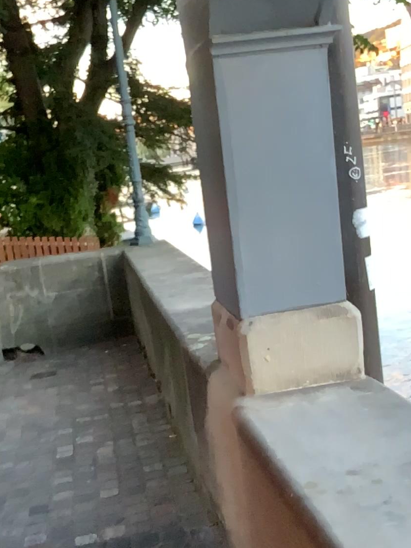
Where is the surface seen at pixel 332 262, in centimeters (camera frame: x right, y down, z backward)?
(35, -3, -222)

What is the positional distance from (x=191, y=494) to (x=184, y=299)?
1.06 meters

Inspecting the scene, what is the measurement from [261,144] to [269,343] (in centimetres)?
54

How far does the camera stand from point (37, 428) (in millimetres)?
4431

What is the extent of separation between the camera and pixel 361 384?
7.30 feet

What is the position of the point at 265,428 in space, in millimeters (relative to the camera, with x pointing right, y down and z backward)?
(146, 374, -1906)

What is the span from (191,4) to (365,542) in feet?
4.51

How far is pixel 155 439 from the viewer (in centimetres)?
403

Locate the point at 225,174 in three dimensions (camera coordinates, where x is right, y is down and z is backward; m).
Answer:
(0.05, -0.27, -2.18)

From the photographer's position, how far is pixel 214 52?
6.77ft

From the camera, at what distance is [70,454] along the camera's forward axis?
12.9 feet

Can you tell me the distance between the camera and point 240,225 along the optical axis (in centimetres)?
217

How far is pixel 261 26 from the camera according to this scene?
6.72ft

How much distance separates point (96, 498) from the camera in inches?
131

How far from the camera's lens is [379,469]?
161 cm
